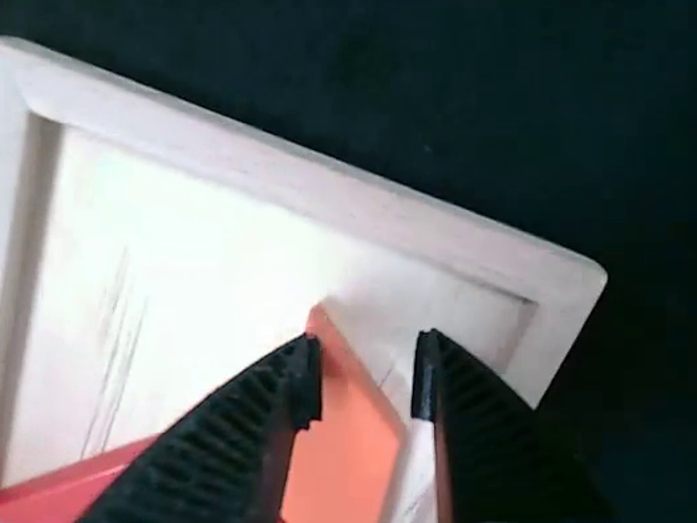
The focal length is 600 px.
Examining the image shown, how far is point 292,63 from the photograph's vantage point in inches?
4.52

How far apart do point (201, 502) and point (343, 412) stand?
5.0 cm

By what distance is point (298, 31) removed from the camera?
0.113 meters

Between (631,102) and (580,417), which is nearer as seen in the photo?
(631,102)

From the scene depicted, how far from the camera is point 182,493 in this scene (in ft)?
0.285

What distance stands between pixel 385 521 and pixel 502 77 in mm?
105

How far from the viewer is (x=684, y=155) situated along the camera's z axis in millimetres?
114

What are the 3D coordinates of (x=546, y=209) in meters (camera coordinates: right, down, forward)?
(0.039, -0.010, 0.119)

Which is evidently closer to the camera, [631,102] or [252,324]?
[631,102]

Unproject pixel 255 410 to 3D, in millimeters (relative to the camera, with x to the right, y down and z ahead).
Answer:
(-16, 26, 105)

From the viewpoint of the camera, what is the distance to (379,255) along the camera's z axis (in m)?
0.125

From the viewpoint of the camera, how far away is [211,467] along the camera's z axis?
0.301 feet

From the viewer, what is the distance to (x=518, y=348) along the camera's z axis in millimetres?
128

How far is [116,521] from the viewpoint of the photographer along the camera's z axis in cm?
8.1

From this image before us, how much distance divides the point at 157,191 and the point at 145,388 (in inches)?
1.86

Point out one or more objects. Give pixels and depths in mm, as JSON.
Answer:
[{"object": "wooden tray", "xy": [276, 165], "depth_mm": 116}]

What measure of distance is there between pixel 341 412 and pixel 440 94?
6.9cm
